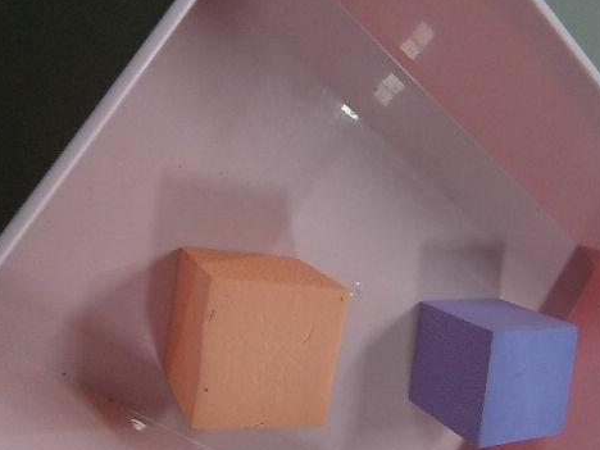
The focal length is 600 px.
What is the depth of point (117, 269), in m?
0.270
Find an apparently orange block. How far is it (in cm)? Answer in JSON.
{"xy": [257, 330], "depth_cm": 23.9}
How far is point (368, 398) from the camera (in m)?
0.340
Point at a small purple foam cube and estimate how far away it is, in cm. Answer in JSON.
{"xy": [492, 364], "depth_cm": 29.3}
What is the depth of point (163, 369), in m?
0.287
